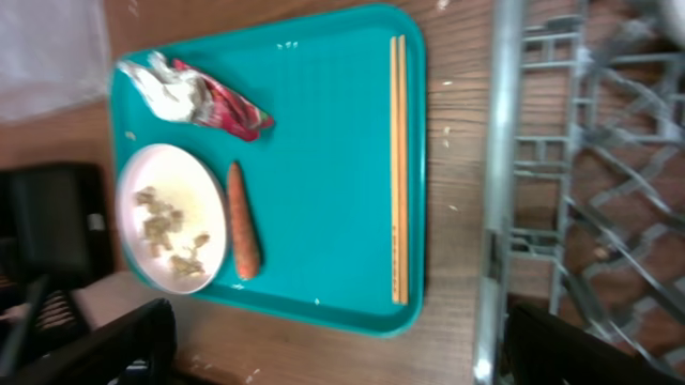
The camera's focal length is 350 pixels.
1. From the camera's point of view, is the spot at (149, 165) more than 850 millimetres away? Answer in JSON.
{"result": false}
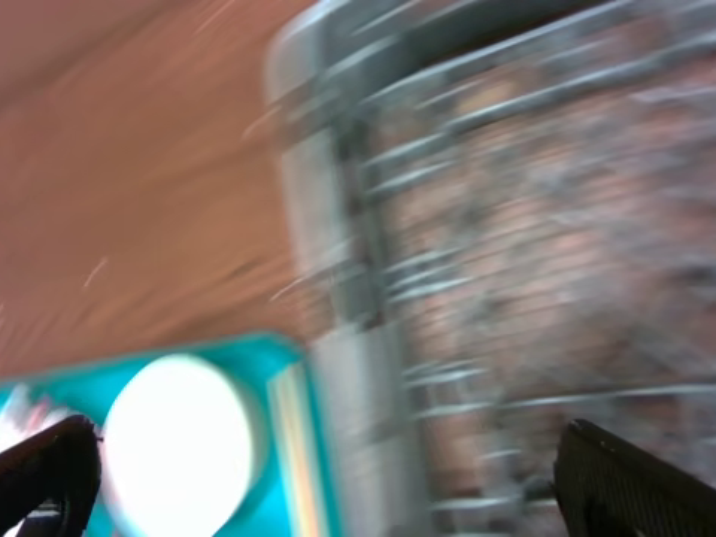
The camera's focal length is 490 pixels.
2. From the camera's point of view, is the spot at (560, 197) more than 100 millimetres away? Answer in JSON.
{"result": true}
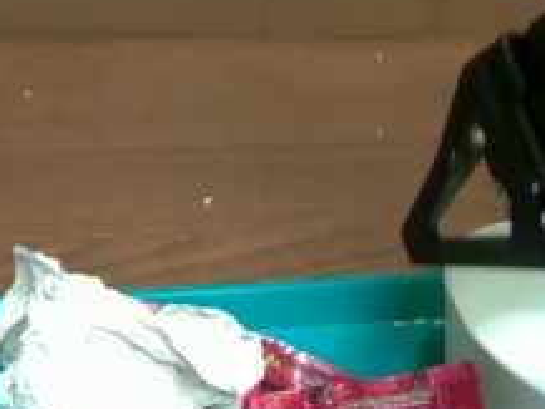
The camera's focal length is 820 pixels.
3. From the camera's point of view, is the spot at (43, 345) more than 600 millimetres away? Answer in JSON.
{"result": false}
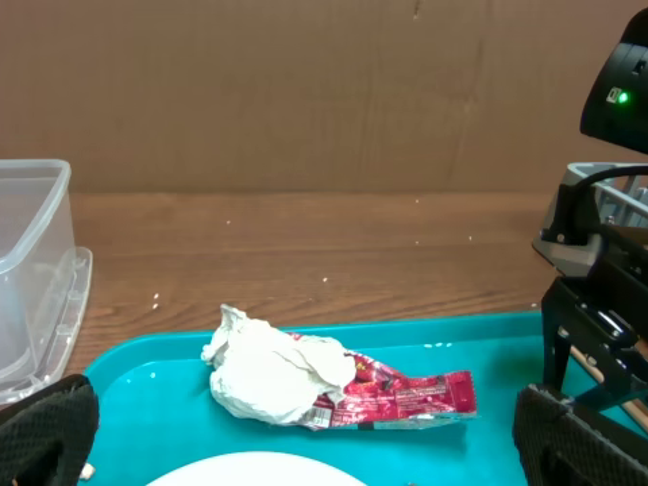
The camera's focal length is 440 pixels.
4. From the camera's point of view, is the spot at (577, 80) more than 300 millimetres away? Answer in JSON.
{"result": true}
